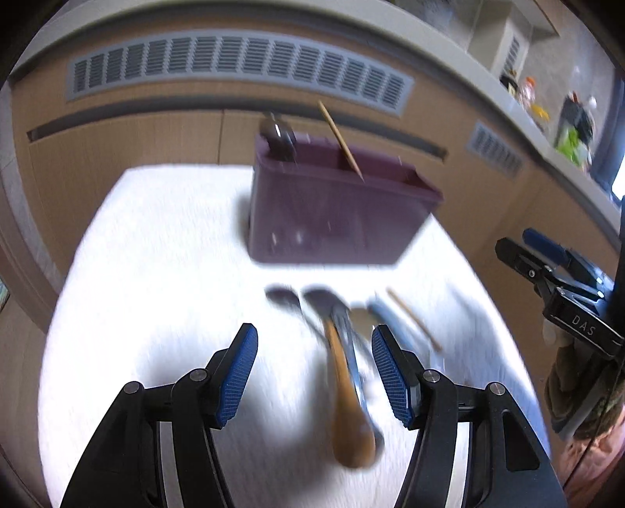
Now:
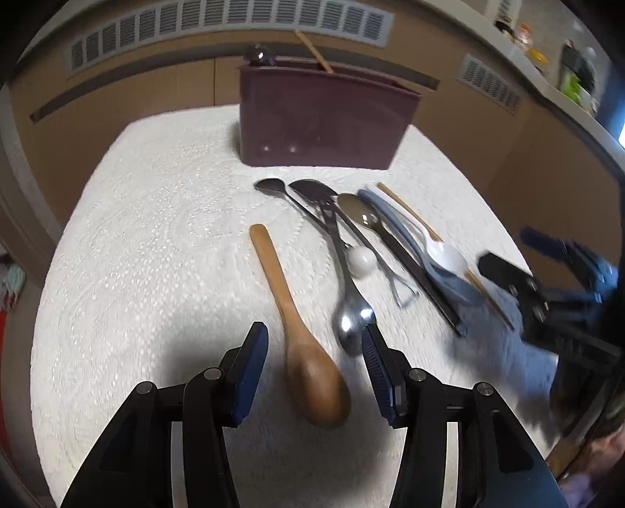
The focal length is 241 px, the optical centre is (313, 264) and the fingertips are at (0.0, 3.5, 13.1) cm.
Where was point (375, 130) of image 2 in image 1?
[388, 225]
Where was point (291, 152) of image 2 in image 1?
[301, 243]
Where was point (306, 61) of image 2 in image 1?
[326, 143]
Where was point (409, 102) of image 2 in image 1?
[428, 206]
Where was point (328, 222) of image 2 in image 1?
[336, 341]
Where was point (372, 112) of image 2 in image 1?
[389, 211]
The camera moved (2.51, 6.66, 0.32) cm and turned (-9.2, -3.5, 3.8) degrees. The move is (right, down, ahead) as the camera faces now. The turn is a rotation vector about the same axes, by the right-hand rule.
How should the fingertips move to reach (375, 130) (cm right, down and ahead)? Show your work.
Same point in image 1: (388, 225)
Lens distortion: too large to triangulate
Depth ≈ 21.6 cm
Right of the camera ≈ 6.5 cm
Down from the camera ≈ -13.9 cm
Offset = (right, down, depth) − fingertips = (6.5, -13.9, 21.6) − (0.0, 3.5, 13.1) = (6.5, -17.4, 8.5) cm
Between the fingers? no
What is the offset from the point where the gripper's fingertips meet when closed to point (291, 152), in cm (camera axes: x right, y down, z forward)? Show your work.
Same point in image 1: (301, 243)
Lens distortion: too large to triangulate
Depth ≈ 22.1 cm
Right of the camera ≈ -2.1 cm
Down from the camera ≈ -11.1 cm
Offset = (right, down, depth) − fingertips = (-2.1, -11.1, 22.1) − (0.0, 3.5, 13.1) = (-2.1, -14.6, 9.0) cm
Between the fingers? no
